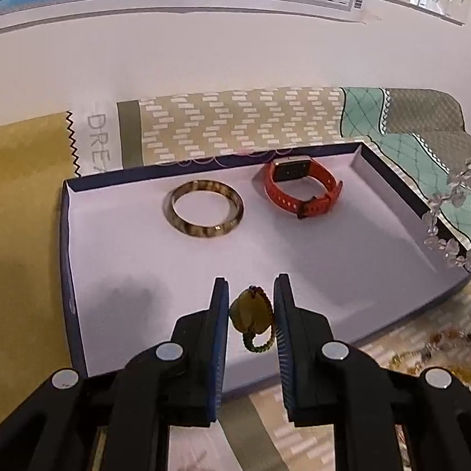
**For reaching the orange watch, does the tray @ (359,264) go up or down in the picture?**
up

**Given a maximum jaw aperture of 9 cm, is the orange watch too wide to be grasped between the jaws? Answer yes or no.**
no

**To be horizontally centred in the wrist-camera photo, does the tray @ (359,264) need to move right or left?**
left

